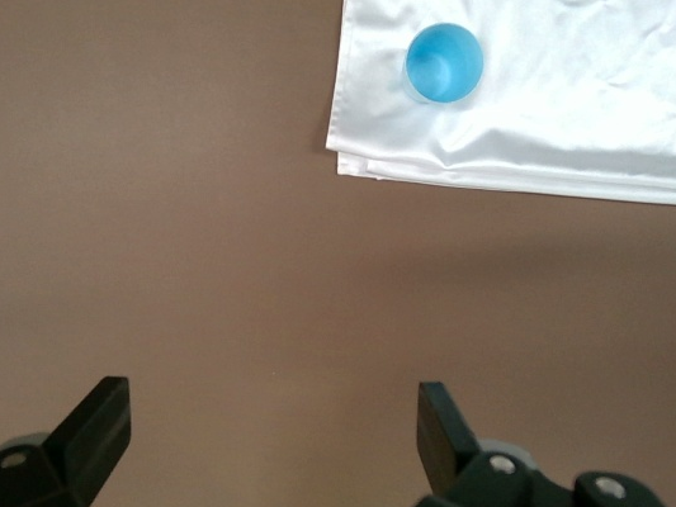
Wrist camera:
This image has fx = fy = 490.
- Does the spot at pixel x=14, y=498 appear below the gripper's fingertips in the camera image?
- yes
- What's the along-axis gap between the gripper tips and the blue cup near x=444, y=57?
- 32.7 centimeters
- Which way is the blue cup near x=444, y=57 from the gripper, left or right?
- right
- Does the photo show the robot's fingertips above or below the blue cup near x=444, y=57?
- below
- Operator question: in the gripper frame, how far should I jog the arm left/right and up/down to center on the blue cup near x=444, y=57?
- right: 14.4 centimeters; up: 19.0 centimeters
